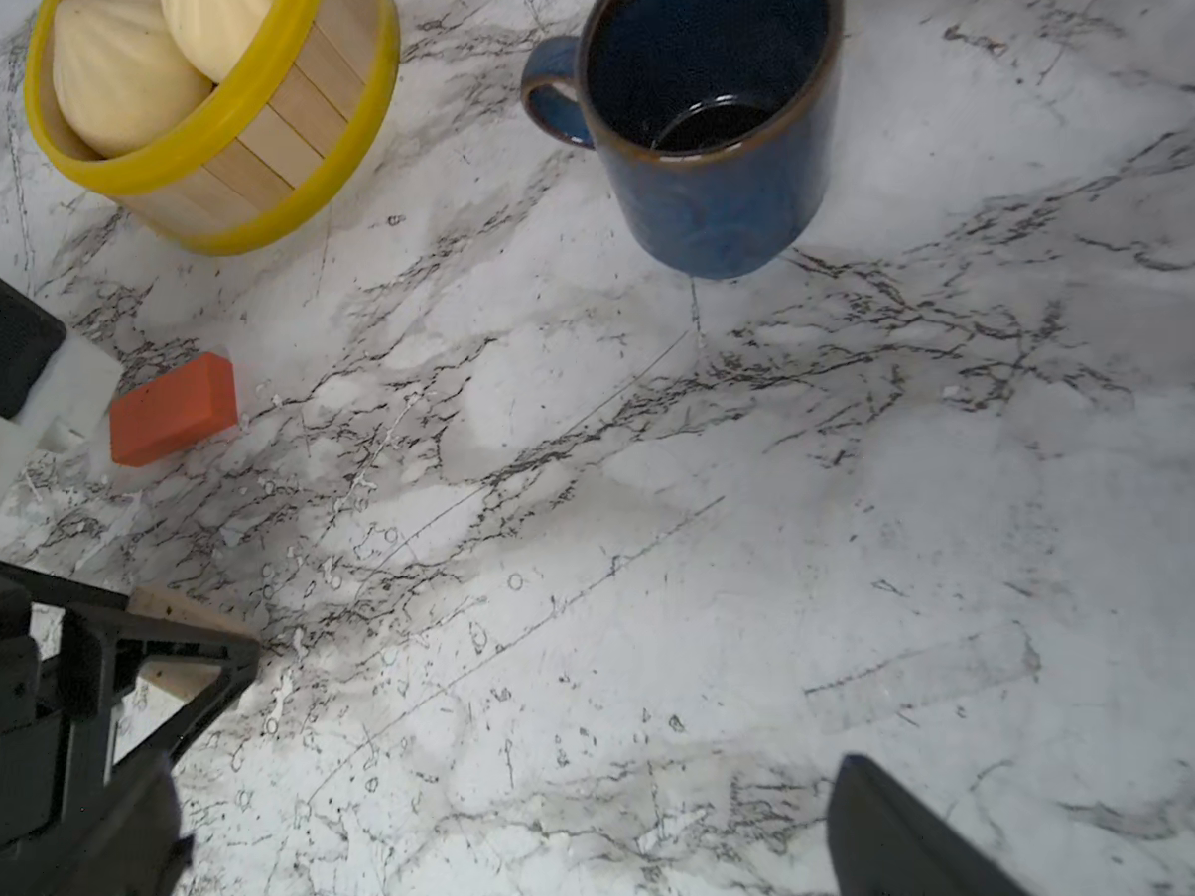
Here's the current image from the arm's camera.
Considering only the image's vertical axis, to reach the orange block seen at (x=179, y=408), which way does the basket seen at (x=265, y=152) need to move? down
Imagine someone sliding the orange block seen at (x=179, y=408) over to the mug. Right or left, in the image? right
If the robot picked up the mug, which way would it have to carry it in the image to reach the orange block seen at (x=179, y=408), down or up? down
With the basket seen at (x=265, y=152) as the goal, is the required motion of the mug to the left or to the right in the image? left
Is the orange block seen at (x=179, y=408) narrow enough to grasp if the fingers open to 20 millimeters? No
